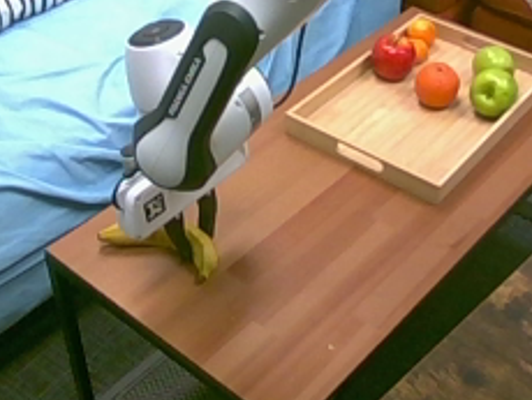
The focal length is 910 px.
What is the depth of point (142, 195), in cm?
109.9
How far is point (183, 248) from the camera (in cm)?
120.2
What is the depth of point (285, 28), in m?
0.878
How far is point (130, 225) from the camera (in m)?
1.105
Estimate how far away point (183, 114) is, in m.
0.928
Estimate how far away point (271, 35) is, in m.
0.872
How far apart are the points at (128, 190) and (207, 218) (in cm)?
15.7
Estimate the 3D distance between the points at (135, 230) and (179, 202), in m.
0.070
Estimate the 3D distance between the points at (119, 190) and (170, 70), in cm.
16.7
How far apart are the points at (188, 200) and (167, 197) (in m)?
0.038
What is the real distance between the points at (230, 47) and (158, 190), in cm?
31.8
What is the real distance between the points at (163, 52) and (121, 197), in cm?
19.6
